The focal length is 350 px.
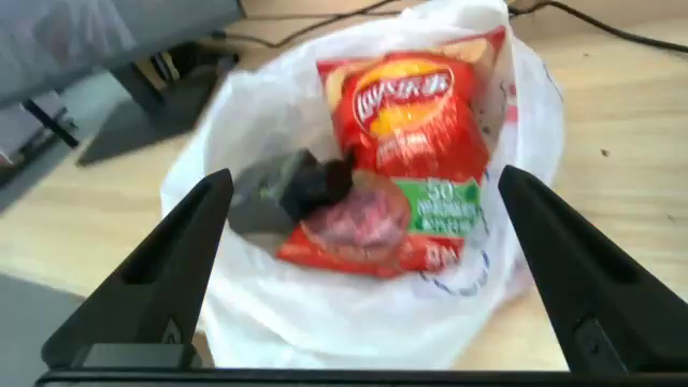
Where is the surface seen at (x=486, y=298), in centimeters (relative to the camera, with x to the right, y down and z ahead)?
(7.4, 5.5, 18.1)

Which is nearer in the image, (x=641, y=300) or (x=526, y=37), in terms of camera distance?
(x=641, y=300)

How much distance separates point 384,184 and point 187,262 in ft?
0.530

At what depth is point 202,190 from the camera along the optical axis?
0.108m

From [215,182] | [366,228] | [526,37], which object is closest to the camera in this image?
[215,182]

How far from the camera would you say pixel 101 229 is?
1.442 feet

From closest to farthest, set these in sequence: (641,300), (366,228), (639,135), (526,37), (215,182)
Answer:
(641,300) → (215,182) → (366,228) → (639,135) → (526,37)

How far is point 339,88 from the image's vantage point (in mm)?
298

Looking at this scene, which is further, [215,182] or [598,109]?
[598,109]

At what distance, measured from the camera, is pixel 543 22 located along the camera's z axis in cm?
40.9

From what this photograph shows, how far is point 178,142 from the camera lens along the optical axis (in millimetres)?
522

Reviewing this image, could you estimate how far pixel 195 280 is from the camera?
0.092m

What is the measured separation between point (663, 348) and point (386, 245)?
153 millimetres

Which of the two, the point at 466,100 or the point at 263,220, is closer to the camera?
the point at 466,100

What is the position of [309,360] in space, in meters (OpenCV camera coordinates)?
(-0.021, 0.102, 0.211)

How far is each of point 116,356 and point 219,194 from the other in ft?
0.190

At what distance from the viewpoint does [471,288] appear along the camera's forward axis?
0.623ft

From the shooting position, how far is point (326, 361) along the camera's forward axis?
0.692 feet

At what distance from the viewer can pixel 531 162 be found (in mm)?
189

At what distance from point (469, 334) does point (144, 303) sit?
6.17 inches

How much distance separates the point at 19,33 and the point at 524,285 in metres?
0.702

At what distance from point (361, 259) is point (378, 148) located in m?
0.078

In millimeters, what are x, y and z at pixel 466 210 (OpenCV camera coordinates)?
(73, 11, 209)
